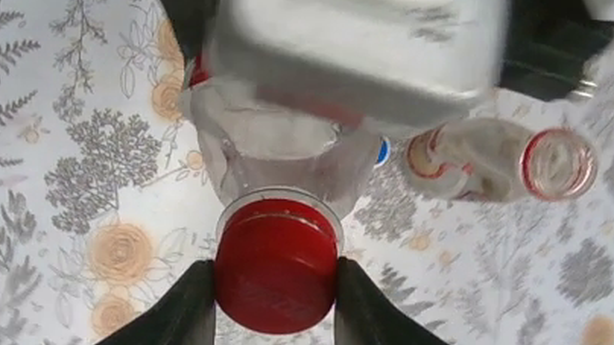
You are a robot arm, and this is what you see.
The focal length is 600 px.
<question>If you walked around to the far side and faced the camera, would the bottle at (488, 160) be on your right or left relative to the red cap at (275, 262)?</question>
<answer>left</answer>
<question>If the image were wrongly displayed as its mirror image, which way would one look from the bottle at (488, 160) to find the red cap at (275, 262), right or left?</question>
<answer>right</answer>
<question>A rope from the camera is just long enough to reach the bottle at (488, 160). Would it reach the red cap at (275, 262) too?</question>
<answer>yes</answer>
